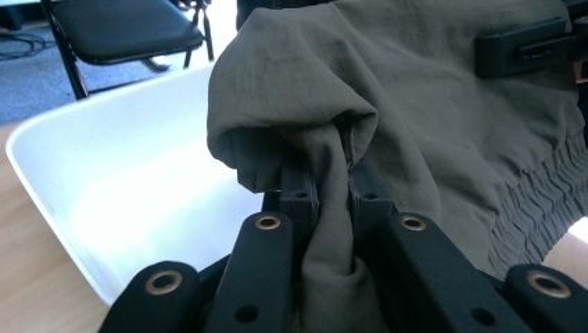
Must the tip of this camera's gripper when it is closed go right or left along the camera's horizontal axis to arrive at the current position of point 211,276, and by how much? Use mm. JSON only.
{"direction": "left", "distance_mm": 29}

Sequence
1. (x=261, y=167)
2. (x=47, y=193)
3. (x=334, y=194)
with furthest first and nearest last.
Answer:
1. (x=47, y=193)
2. (x=261, y=167)
3. (x=334, y=194)

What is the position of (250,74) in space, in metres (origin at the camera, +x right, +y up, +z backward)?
(-0.014, 0.029, -0.095)

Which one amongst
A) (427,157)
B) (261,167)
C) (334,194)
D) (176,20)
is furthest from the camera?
(176,20)

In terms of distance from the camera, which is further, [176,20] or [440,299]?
[176,20]

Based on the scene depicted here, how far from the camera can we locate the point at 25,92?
130.2 cm

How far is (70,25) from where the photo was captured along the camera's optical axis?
0.860 metres

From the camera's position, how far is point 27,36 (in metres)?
1.585

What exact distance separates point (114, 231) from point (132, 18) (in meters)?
0.926

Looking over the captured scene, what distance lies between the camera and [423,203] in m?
0.115

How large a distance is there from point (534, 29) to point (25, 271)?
15.25 inches

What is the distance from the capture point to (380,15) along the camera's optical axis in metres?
0.158

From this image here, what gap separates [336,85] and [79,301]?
0.262 metres

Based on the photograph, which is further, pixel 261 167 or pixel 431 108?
pixel 431 108

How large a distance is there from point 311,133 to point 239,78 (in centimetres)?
2.9

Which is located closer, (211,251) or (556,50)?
(556,50)

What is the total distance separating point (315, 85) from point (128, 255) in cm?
25.0

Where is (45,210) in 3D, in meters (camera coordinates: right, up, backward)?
(-0.150, -0.026, -0.180)

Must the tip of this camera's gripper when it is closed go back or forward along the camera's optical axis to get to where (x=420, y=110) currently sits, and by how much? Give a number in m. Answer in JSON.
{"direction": "forward", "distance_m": 0.051}

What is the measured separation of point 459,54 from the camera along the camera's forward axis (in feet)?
0.567

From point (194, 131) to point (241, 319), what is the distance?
333 millimetres

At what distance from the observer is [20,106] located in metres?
1.235

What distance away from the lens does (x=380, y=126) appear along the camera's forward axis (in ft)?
0.355

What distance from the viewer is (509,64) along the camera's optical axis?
0.168m

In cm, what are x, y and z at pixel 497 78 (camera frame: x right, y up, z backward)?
(11.9, 5.2, -17.5)

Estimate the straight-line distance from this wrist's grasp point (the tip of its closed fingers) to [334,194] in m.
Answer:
0.028

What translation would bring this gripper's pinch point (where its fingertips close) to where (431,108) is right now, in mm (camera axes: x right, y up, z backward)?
(67, 40, -53)
